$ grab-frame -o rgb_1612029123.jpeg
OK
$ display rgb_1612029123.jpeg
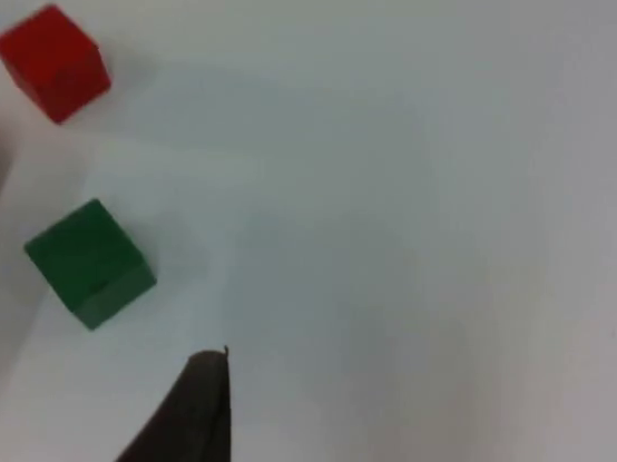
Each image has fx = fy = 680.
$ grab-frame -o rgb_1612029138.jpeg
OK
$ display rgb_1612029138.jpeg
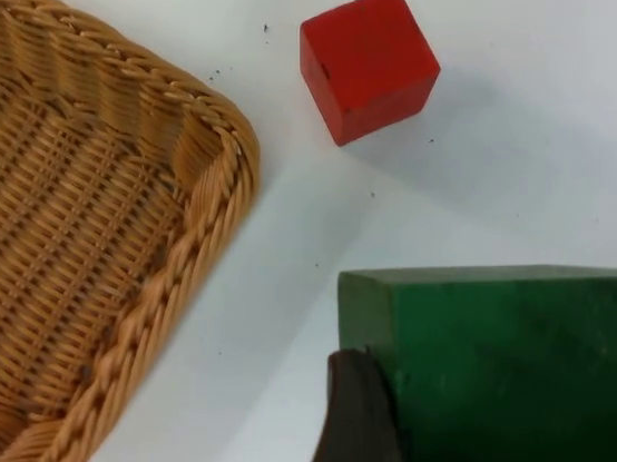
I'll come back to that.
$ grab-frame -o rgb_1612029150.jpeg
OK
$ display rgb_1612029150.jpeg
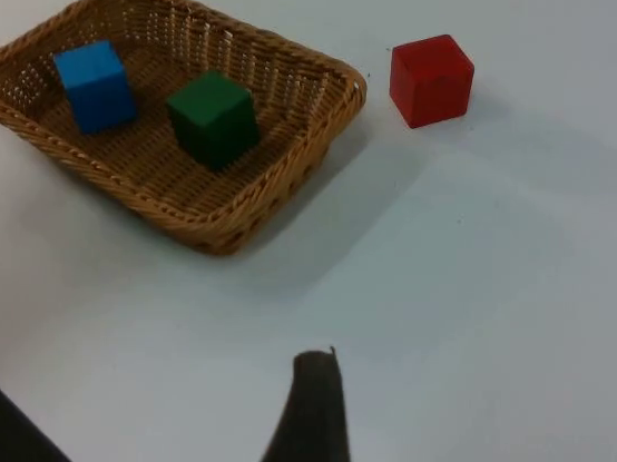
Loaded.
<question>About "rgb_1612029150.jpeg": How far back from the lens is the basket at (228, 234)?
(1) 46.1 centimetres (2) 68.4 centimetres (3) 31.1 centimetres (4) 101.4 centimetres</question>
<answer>1</answer>
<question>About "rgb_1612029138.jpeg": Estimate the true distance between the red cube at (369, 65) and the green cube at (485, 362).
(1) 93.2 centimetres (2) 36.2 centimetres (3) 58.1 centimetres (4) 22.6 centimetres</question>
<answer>4</answer>
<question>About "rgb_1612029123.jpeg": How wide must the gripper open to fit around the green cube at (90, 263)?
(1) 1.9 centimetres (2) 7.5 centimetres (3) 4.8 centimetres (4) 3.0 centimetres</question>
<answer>3</answer>
